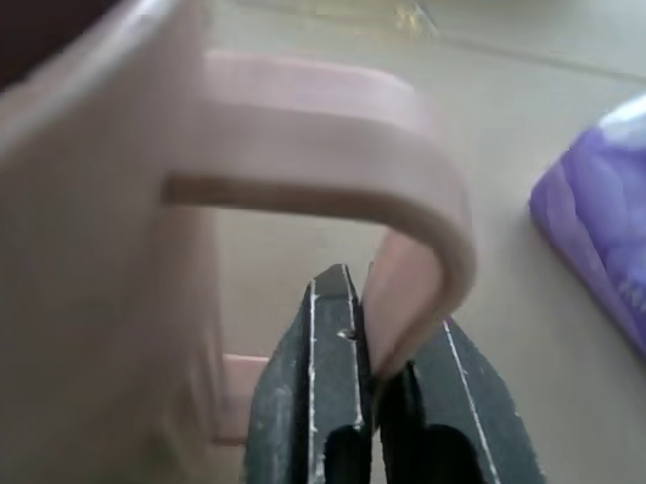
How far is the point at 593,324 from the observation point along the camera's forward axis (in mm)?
146

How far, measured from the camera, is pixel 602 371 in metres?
0.14

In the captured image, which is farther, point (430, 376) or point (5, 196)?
point (430, 376)

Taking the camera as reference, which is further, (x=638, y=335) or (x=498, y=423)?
(x=638, y=335)

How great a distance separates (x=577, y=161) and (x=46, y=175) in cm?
15.4

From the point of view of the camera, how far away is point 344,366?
0.07 m

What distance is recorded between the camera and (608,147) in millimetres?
150

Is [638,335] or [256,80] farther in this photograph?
[638,335]

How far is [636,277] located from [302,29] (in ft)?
0.55

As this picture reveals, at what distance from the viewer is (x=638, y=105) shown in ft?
0.50

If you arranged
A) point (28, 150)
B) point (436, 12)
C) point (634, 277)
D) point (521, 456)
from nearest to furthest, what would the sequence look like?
point (28, 150)
point (521, 456)
point (634, 277)
point (436, 12)

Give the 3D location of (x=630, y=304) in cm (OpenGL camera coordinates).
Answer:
(8.9, -1.8, -14.1)

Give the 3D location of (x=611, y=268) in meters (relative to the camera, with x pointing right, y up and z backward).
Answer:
(0.087, -0.008, -0.146)

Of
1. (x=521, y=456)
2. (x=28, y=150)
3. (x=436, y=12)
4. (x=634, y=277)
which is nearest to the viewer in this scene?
(x=28, y=150)

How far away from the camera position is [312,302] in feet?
0.25

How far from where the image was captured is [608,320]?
148 mm

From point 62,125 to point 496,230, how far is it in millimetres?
147

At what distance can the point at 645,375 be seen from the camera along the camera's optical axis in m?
0.14

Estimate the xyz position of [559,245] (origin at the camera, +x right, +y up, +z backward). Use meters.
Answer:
(0.079, -0.001, -0.163)

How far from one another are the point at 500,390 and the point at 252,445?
33 millimetres

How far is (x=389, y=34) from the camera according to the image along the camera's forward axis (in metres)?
0.23
